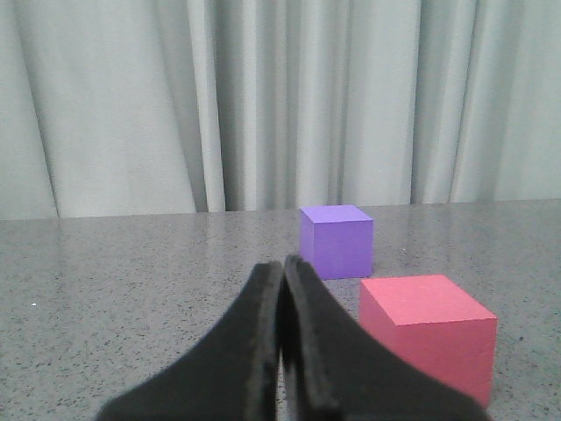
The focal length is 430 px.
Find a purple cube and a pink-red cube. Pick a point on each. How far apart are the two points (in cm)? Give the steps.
Purple cube: pixel (337, 239), depth ≈ 41.8 cm
Pink-red cube: pixel (429, 330), depth ≈ 23.6 cm
Offset in the image plane ≈ 3.8 cm
Depth offset = 41.8 − 23.6 = 18.2 cm
Distance = √(offset in the image plane² + depth offset²) = √(3.8² + 18.2²) = 18.6 cm
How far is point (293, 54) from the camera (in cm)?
67.0
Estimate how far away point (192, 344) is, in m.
0.317
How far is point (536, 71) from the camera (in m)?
0.718
